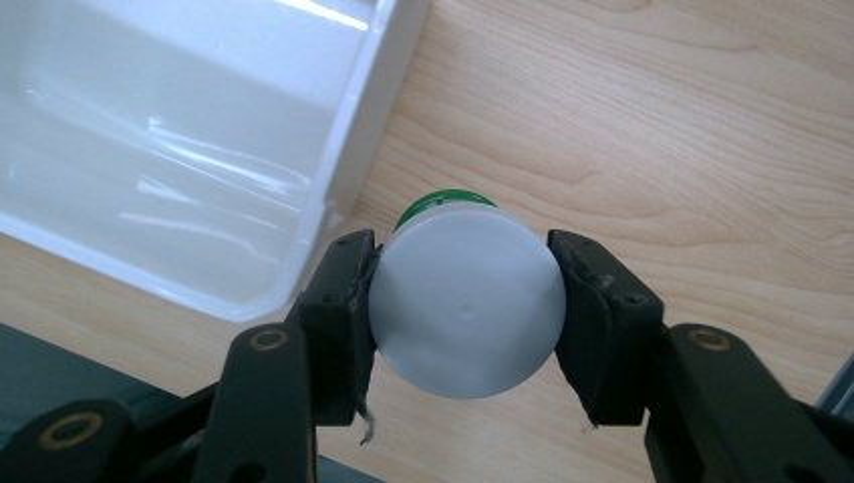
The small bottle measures 4.1 centimetres across.
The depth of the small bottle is 9.0 centimetres.
